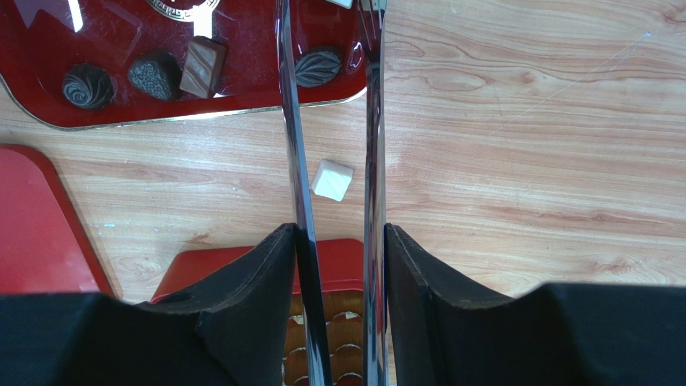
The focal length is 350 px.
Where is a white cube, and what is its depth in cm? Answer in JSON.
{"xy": [332, 179], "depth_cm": 26.7}
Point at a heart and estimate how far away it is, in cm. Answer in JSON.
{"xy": [154, 75], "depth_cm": 22.0}
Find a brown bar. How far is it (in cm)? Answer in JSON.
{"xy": [201, 67], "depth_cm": 22.0}
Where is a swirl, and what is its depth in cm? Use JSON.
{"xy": [89, 87], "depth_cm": 22.2}
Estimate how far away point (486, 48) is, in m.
0.239
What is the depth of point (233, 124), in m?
0.257
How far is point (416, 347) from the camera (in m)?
0.077
